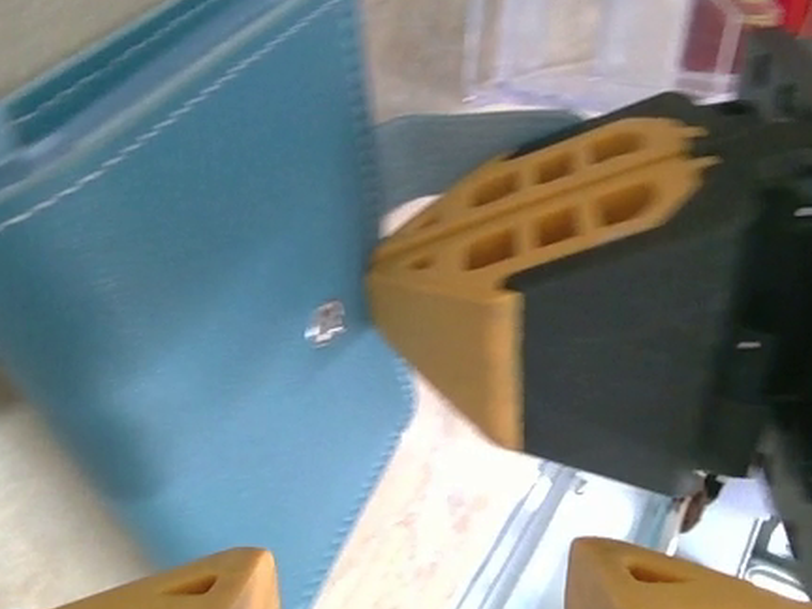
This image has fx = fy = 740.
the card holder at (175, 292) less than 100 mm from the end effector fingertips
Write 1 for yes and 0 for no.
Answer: 1
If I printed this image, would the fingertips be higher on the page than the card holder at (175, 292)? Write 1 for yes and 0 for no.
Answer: 0
